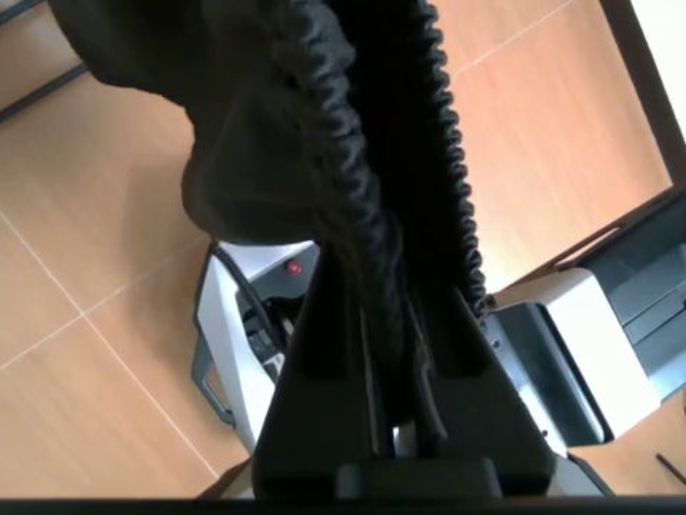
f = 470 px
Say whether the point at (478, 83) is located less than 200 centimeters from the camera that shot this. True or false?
True
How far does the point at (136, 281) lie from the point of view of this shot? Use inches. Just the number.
45.0
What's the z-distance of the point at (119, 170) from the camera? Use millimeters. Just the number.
1099
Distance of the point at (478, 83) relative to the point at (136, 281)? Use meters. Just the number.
1.044
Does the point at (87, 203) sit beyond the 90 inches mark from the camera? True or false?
False
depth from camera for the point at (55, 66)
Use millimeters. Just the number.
1032
